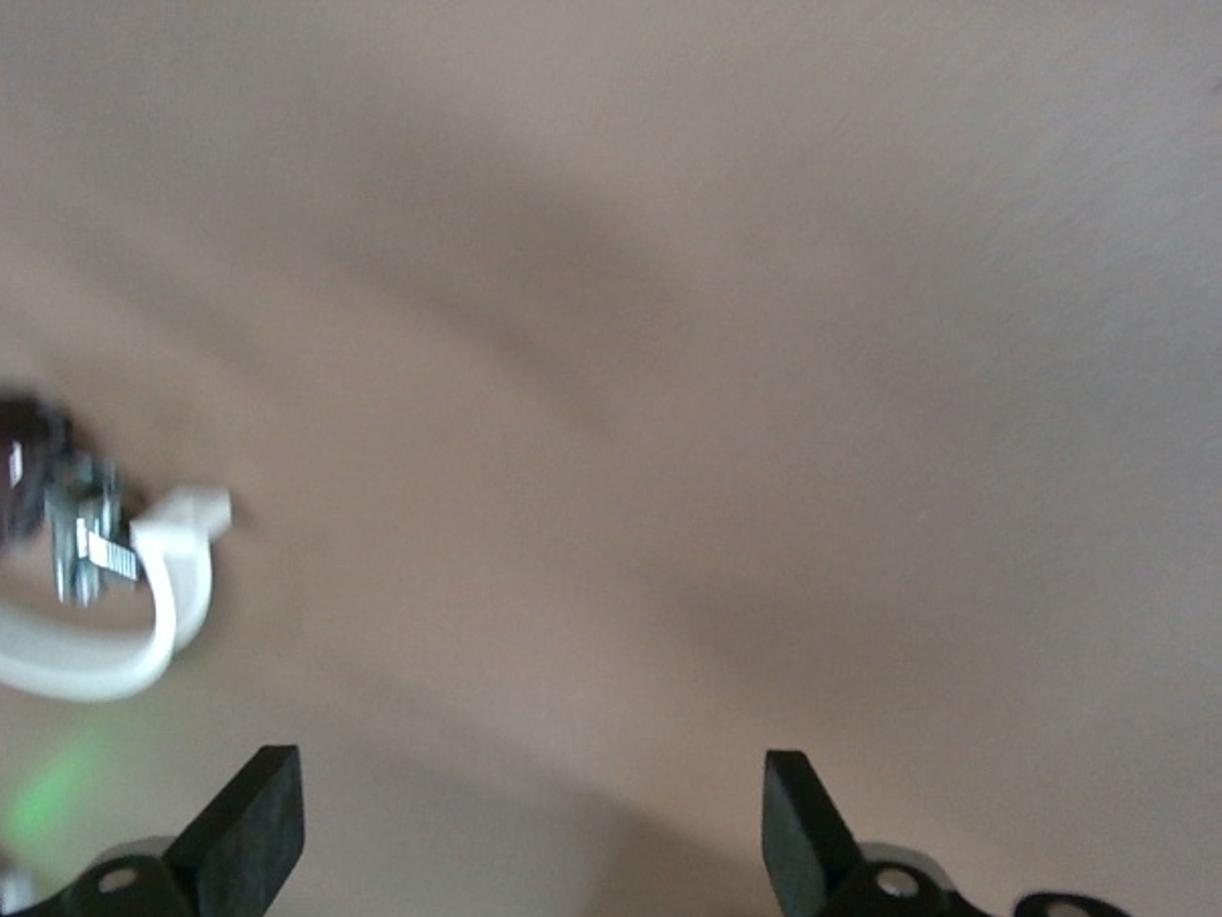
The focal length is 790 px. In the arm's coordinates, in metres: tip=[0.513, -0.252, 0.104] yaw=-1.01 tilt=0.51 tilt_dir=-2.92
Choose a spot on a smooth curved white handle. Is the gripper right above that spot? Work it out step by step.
Smooth curved white handle: at (41, 656)
Going straight down, the gripper lands at: (606, 514)
Gap right in the picture ≈ -0.244 m
Gap up in the picture ≈ -0.092 m
Picture right, in the arm's axes = (cos(yaw), sin(yaw)) = (cos(-1.01), sin(-1.01)) = (0.532, -0.847)
Picture up, in the arm's axes = (-sin(yaw), cos(yaw)) = (0.847, 0.532)
Move = gap right * picture right + gap up * picture up = -0.244 * (0.532, -0.847) + (-0.092) * (0.847, 0.532) = (-0.208, 0.158) m
New position = tip + move = (0.513, -0.252) + (-0.208, 0.158) = (0.305, -0.094) m
Length of the move = sqrt((-0.208)^2 + 0.158^2) = 0.261 m
Lined up (within 0.02 m)? 0.261 >= 0.02, so no
